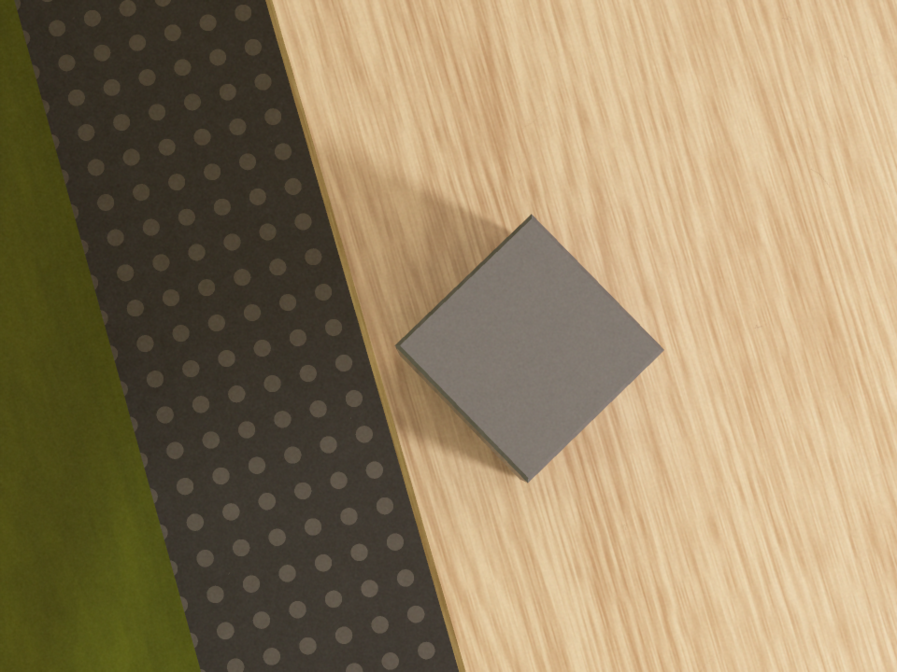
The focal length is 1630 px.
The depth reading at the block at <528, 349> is 0.434 metres.
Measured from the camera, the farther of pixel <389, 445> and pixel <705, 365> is pixel <389, 445>.
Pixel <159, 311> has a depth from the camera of 1.206 metres.
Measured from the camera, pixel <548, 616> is 0.480 metres away.
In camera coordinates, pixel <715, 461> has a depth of 0.483 metres.
